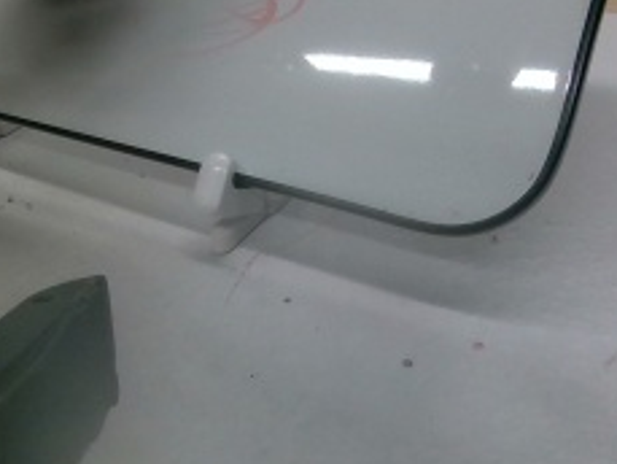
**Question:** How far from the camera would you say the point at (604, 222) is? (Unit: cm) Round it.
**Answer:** Around 21 centimetres

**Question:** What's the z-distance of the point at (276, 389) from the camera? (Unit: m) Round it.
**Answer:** Around 0.17 metres

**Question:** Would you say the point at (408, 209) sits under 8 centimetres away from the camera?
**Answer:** No

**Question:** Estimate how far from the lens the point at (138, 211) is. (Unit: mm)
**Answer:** Around 242 millimetres

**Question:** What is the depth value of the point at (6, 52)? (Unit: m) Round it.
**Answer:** Around 0.26 metres

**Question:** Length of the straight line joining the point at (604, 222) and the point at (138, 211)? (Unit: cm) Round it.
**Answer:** Around 18 centimetres

